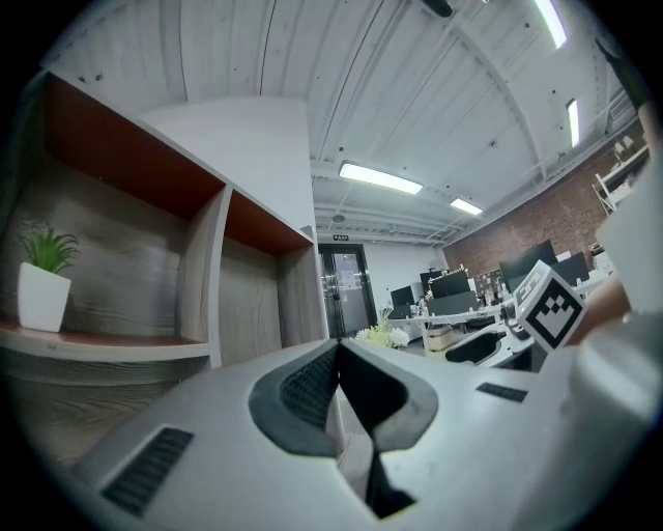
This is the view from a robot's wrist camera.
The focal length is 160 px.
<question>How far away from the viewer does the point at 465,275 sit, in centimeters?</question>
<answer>about 160.9 cm</answer>
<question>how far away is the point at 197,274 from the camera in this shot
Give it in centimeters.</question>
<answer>about 15.3 cm</answer>
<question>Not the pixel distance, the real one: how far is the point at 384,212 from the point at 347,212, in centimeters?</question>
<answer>about 74.0 cm</answer>
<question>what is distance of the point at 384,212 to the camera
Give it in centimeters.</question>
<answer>about 281.7 cm</answer>
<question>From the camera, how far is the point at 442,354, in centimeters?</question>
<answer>about 185.2 cm</answer>
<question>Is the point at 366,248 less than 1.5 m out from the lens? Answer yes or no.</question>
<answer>no</answer>
